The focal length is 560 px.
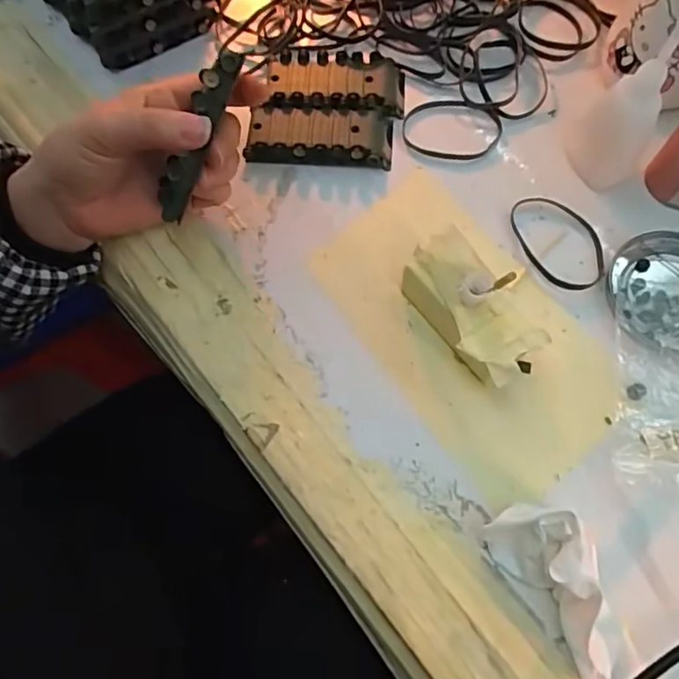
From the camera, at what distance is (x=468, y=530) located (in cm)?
29.2

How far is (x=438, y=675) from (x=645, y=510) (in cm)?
13.7

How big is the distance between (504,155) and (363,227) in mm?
111

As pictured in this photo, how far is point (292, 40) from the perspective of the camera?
1.347 feet

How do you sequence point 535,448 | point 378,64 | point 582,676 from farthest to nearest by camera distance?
1. point 378,64
2. point 535,448
3. point 582,676

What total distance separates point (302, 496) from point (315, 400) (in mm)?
53

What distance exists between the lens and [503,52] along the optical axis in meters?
0.402

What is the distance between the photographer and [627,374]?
0.317m

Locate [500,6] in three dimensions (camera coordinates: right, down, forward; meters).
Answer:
(0.119, -0.246, 0.414)

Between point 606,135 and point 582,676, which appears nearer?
point 582,676

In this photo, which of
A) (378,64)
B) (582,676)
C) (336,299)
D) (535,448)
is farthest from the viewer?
(378,64)

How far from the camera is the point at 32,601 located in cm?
41.3

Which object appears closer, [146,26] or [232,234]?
[232,234]

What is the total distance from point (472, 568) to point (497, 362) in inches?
4.13

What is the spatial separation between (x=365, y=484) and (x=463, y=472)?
53 mm

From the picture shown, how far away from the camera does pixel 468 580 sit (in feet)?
0.923

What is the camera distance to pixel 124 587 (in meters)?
0.436

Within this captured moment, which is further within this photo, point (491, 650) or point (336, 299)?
point (336, 299)

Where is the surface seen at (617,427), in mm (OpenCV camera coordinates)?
(153, 48, 308)

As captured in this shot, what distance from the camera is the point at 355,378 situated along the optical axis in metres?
0.323

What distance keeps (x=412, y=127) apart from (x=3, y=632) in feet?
1.508

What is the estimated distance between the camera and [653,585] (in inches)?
11.24

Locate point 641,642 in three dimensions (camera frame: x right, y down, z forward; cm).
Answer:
(14.9, 14.9, 27.6)
